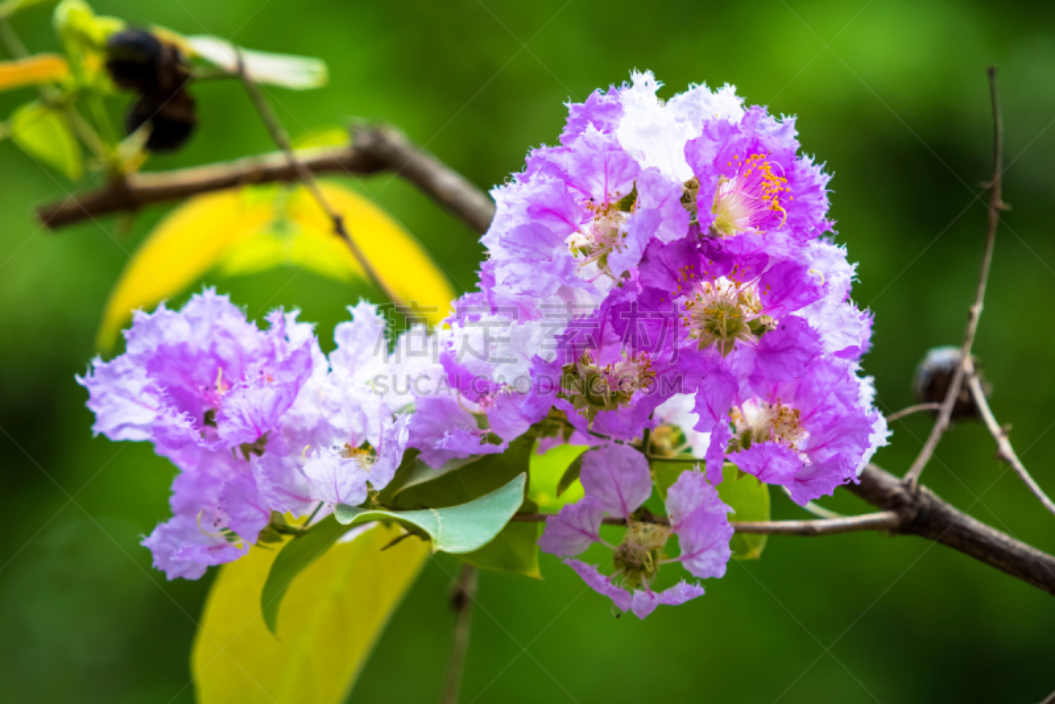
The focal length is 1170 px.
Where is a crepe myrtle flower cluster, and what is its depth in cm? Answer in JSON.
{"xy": [547, 350], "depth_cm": 26.1}
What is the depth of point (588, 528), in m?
0.276
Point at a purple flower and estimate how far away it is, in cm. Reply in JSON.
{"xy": [249, 419], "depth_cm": 27.6}
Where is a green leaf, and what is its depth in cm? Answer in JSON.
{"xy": [451, 518], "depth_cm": 25.7}
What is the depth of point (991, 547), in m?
0.290
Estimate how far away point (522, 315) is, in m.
0.271
